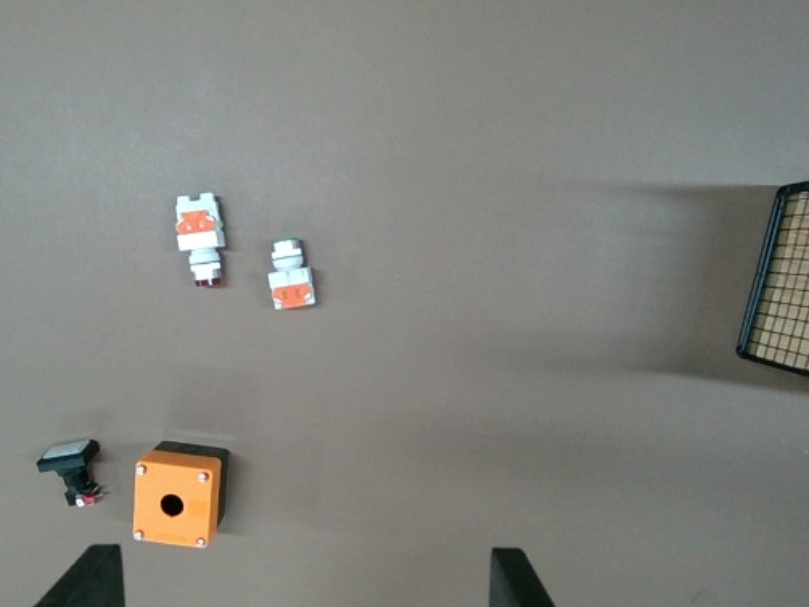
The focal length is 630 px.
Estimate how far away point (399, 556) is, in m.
0.63
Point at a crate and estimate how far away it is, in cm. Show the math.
Location: (800, 316)
Edge pixels: (796, 184), (796, 372)
Size in pixels = 372 - 184 = 188 px
True size: about 16.5 cm
Depth = focal length * true size / size in pixels = 630 * 16.5 / 188 = 55.3 cm
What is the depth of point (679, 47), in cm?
54.4
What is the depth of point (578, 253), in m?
0.58
